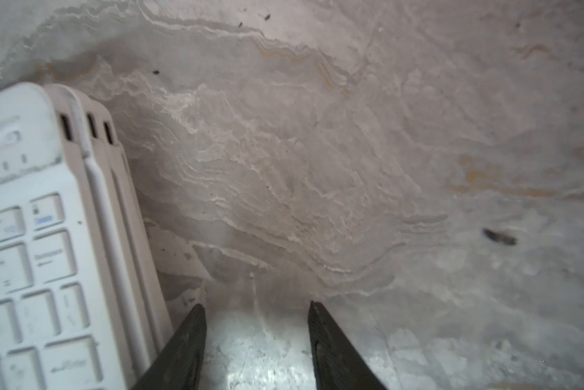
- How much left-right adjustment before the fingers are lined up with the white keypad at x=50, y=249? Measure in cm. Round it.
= left 8
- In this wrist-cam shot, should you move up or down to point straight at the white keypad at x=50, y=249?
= up
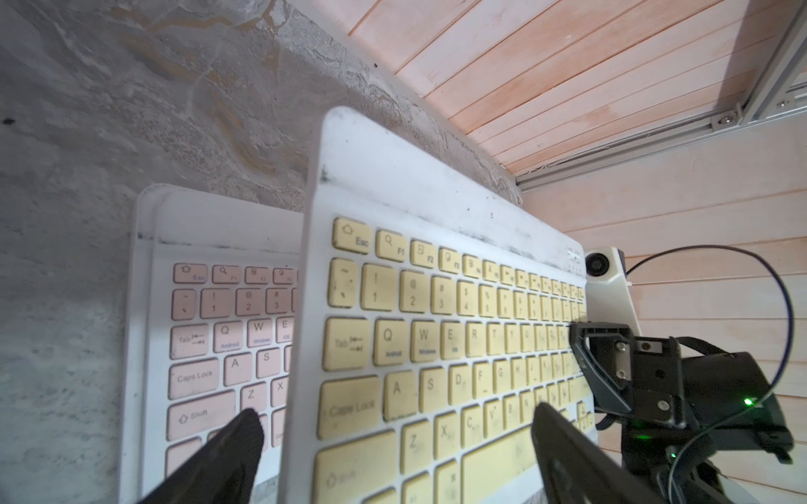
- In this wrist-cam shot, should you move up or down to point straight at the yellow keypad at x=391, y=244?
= up
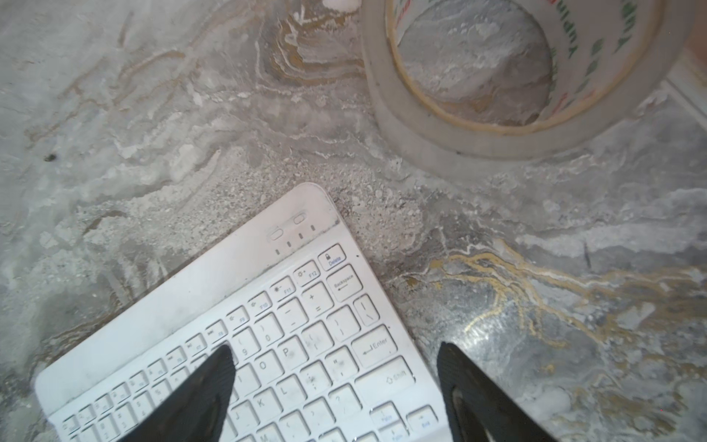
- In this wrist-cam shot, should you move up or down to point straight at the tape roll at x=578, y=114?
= up
